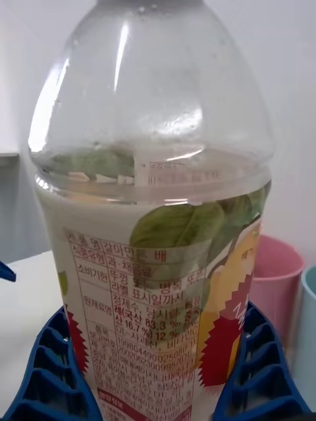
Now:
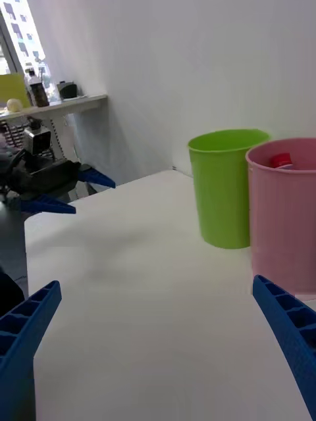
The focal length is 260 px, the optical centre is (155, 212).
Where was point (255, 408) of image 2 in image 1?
out of view
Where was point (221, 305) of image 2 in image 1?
out of view
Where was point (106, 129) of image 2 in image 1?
[12, 191]
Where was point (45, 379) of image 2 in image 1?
out of view
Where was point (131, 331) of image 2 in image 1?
out of view
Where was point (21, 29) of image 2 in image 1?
out of view
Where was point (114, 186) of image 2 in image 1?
[14, 282]
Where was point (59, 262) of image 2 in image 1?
out of view
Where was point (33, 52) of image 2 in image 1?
out of view
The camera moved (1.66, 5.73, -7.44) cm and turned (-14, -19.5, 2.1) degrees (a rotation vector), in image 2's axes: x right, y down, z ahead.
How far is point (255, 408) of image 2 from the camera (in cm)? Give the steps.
Same point in image 1: out of view, so can't triangulate
Estimated depth ≈ 30.0 cm
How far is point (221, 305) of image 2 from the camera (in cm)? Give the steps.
Same point in image 1: out of view, so can't triangulate
Estimated depth ≈ 43.8 cm
